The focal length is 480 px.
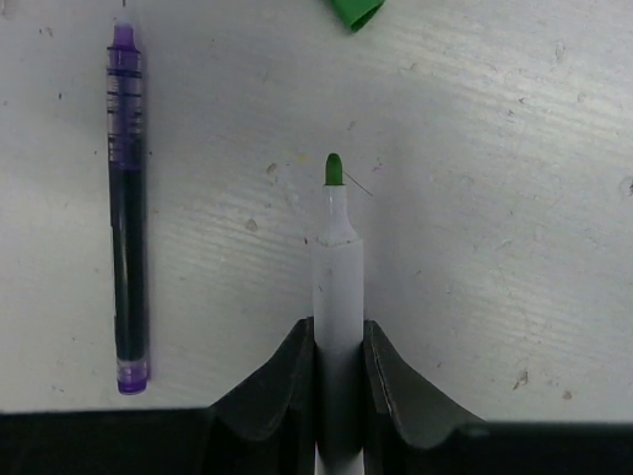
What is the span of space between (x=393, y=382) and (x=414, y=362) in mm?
63

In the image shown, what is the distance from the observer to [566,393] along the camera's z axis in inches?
5.72

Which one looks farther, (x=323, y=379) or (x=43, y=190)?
(x=43, y=190)

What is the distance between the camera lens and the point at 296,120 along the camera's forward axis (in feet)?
0.464

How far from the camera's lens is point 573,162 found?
13.0cm

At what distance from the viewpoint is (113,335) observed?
0.556ft

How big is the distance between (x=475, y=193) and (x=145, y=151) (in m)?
0.100

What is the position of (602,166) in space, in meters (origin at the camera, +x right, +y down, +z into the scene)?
(0.079, -0.020, 0.129)

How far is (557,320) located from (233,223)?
0.103 meters

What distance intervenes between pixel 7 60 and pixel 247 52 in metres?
0.076

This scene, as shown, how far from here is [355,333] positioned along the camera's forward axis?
12.1 cm

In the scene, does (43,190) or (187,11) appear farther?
(43,190)

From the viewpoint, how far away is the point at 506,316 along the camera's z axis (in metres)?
0.143

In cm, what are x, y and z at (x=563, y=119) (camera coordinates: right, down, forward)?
(6.7, -3.2, 12.8)

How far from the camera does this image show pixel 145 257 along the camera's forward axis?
160 mm

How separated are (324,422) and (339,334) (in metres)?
0.025

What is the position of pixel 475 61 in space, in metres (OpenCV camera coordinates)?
(0.043, -0.047, 0.129)

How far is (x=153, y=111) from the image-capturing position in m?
0.148

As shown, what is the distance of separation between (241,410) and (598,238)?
0.112m

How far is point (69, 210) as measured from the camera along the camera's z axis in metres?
0.161
